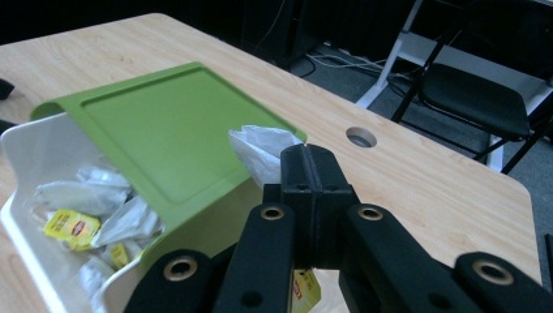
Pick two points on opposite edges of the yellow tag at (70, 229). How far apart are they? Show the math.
Physical size ≈ 2.5 cm
Opposite edges: (66, 240), (78, 211)
Apparent size = √((78 − 66)² + (240 − 211)²) = 31 px
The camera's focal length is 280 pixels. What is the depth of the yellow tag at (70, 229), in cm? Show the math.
Depth = focal length × physical size / apparent size = 280 × 2.5 / 31 = 22.6 cm
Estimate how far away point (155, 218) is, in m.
0.213
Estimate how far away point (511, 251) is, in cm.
33.3
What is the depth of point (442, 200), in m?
0.375
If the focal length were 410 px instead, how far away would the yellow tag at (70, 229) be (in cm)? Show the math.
Depth = focal length × physical size / apparent size = 410 × 2.5 / 31 = 33.1 cm
